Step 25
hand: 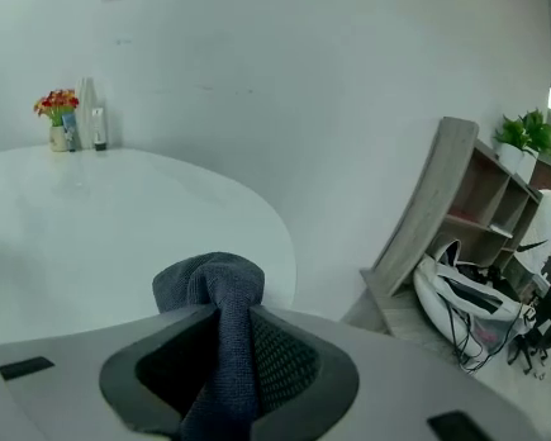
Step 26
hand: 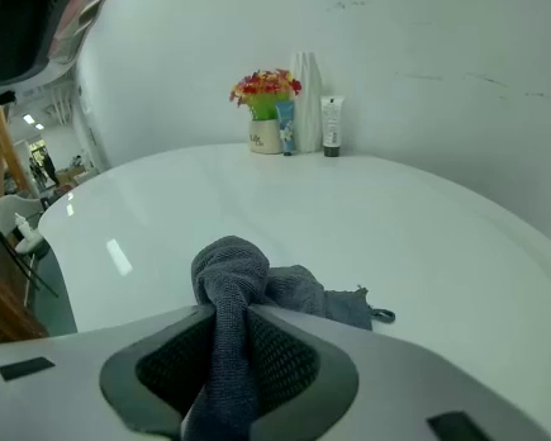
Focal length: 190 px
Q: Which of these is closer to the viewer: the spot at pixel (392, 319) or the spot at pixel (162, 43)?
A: Closer: the spot at pixel (392, 319)
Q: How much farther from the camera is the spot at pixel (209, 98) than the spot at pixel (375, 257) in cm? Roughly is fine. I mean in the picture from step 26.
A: 39cm behind.
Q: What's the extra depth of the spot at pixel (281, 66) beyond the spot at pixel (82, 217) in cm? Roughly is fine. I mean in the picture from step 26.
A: It's 14cm deeper.
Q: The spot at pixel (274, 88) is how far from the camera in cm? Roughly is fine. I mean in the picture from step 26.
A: It's 36cm away.
